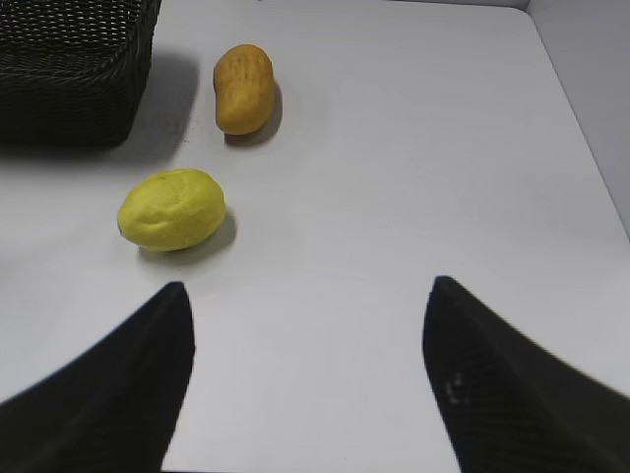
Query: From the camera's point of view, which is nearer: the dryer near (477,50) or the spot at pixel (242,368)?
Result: Not in the image
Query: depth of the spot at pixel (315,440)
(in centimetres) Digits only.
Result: 31.4
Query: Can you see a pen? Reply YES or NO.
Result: NO
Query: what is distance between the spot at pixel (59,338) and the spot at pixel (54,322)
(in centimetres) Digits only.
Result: 1.5
